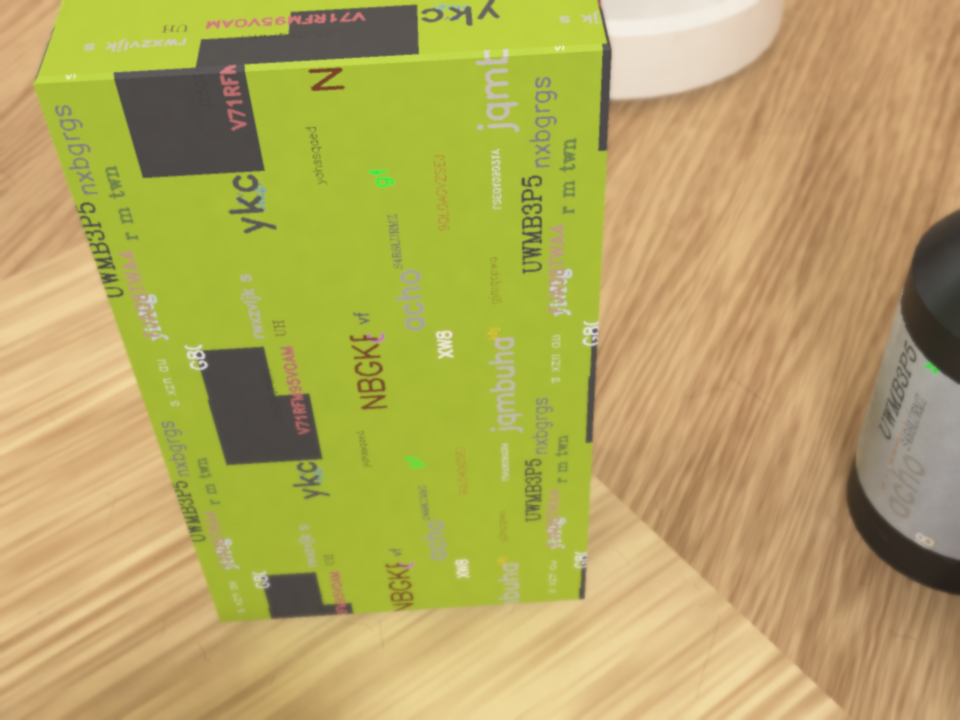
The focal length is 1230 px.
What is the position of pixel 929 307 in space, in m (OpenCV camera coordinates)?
(0.099, -0.012, 0.272)

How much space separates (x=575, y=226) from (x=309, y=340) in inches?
2.31

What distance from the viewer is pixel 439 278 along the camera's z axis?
0.236m

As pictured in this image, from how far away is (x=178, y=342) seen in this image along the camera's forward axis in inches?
9.62

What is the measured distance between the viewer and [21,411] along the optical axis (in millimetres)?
373

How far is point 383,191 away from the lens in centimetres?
22.0

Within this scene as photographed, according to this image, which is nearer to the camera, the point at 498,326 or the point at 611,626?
the point at 498,326

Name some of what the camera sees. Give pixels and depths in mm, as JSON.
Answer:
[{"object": "box", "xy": [352, 282], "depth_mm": 235}]

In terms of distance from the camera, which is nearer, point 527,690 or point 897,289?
point 527,690

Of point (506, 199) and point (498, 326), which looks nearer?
point (506, 199)

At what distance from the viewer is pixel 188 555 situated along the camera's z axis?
334 millimetres

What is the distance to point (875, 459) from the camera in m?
0.313

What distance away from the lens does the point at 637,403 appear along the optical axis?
1.204 ft

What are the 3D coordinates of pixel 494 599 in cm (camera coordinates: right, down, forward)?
(0.4, 6.2, 31.7)

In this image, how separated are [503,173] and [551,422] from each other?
0.226 feet

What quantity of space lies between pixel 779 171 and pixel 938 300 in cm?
17.9

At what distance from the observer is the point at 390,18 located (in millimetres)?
209

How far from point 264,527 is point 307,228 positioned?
93 millimetres
